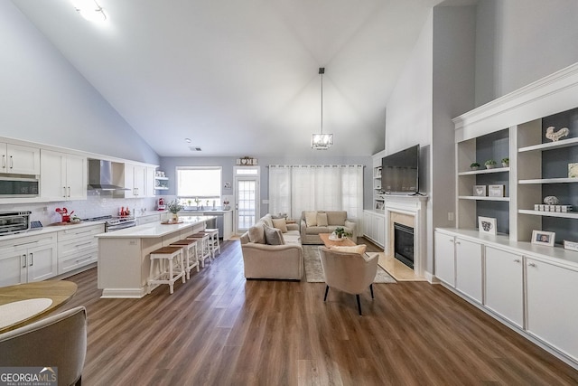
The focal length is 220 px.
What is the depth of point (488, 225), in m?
3.186
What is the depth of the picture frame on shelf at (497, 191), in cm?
311.9
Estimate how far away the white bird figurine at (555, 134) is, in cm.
242.9
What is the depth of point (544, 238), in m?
2.529
